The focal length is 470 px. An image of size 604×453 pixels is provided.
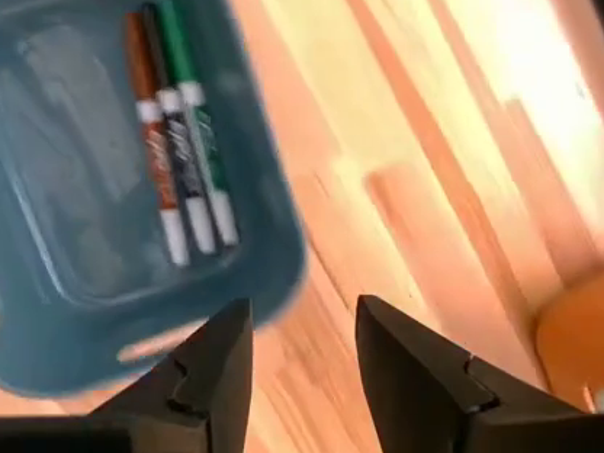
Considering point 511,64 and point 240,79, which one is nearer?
point 240,79

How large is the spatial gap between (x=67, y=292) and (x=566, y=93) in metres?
0.328

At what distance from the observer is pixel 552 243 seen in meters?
0.323

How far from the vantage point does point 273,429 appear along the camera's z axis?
294 mm

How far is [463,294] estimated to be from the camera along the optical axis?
31.2cm

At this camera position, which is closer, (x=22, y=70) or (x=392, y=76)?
(x=22, y=70)

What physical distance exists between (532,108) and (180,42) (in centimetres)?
21.9

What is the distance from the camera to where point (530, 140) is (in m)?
0.311

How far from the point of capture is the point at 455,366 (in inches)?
2.85

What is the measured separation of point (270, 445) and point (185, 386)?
0.848ft

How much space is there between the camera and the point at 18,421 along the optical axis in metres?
0.034

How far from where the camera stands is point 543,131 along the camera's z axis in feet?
1.025

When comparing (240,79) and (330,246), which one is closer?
(240,79)

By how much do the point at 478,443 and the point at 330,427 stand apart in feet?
0.873

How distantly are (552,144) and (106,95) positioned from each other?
0.902ft

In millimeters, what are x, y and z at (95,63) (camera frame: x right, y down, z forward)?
(-111, -88, 245)

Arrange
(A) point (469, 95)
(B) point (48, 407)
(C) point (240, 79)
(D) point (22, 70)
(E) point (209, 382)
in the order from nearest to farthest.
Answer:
1. (E) point (209, 382)
2. (C) point (240, 79)
3. (D) point (22, 70)
4. (B) point (48, 407)
5. (A) point (469, 95)

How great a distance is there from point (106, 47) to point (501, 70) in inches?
9.22

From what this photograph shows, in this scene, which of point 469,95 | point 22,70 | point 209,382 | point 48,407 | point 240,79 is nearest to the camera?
point 209,382

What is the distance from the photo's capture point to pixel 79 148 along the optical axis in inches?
9.76

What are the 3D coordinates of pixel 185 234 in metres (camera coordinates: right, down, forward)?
(-0.066, 0.005, 0.260)

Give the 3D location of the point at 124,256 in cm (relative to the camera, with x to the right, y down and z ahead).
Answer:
(-10.1, 1.7, 25.8)

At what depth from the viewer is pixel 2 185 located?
23.1 centimetres
